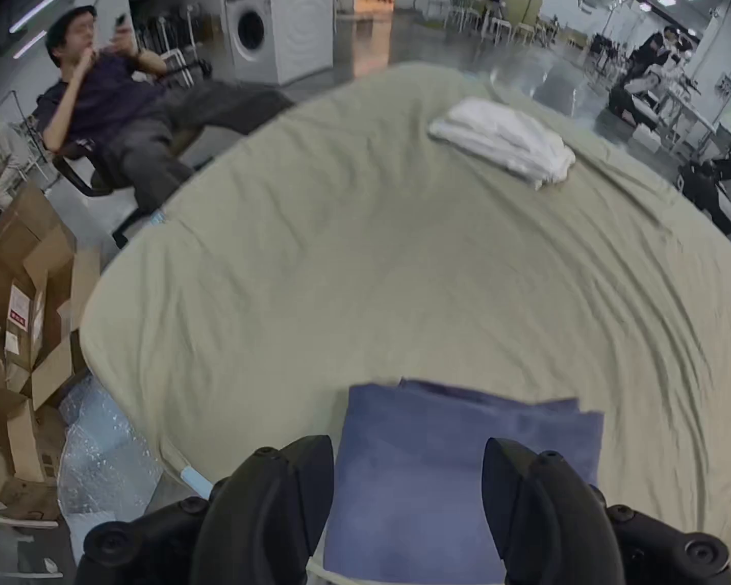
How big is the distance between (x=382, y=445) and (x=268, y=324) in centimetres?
19.6

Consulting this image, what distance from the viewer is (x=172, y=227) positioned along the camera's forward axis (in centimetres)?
45.3

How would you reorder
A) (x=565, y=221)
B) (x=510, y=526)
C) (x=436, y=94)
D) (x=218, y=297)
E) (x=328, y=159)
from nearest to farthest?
(x=510, y=526) < (x=218, y=297) < (x=565, y=221) < (x=328, y=159) < (x=436, y=94)

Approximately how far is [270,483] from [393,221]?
0.39 m

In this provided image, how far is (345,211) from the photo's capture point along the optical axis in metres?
0.43

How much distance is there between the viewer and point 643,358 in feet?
0.92

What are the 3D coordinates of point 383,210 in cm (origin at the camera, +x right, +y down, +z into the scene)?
(2.5, -12.4, 42.9)

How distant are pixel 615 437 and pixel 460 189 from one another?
1.456 feet

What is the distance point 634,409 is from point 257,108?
42.64 inches

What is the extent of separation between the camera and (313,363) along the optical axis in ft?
1.02

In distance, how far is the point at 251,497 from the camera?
2.41 inches

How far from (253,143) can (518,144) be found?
56.7 cm

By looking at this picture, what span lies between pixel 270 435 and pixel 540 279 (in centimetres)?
39.7

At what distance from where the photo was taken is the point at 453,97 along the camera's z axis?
702 millimetres

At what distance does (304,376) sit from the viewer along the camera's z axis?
11.92 inches

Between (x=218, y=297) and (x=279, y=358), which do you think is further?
(x=218, y=297)

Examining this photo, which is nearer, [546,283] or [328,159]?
[546,283]

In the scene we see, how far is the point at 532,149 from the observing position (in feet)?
1.61

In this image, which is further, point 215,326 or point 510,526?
point 215,326

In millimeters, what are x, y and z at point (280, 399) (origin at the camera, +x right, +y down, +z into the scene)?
(-94, 112, 291)

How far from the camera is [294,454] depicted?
0.298 ft

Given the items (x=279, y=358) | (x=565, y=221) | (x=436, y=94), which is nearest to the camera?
(x=279, y=358)

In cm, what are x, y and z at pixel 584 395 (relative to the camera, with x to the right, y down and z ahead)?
(26.4, 12.3, 26.6)
